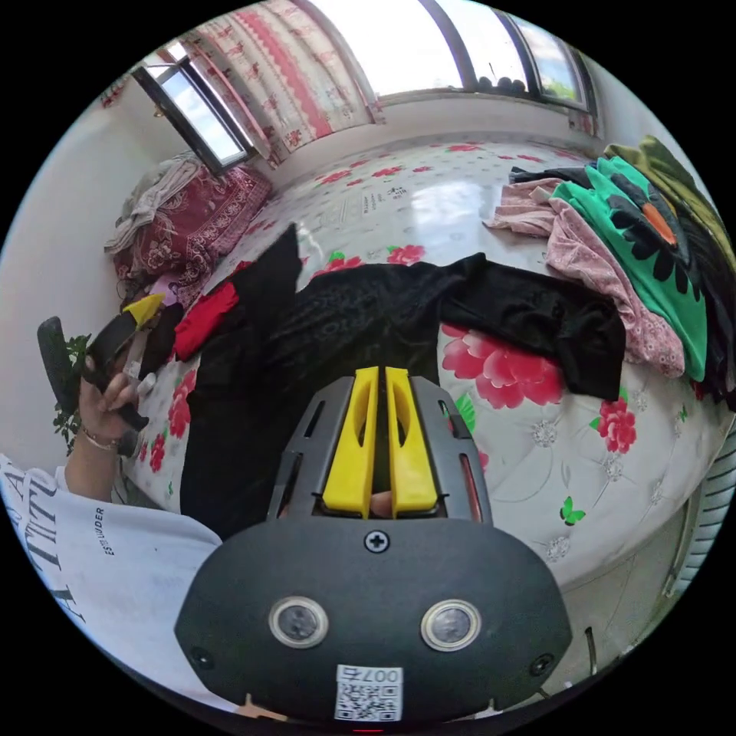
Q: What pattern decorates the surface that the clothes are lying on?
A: It has large pinkish-red flowers with green leaves on a white background.
Q: Would you say the surface at x=507, y=388 or the flowered bed at pixel x=537, y=445 is farther from the camera?
A: the surface at x=507, y=388
Q: Estimate the distance between the camera and the point at pixel x=345, y=322.
A: 37.0 cm
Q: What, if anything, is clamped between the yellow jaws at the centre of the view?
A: Nothing; the jaws look empty
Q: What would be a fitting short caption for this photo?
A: Sorting clothes with hand-held grippers
Q: Relative to the camera, is the surface at x=297, y=341 nearer than the surface at x=180, y=372?
A: yes
Q: What's the distance between the point at pixel x=345, y=322 and the flowered bed at pixel x=537, y=445?
A: 34.1 cm
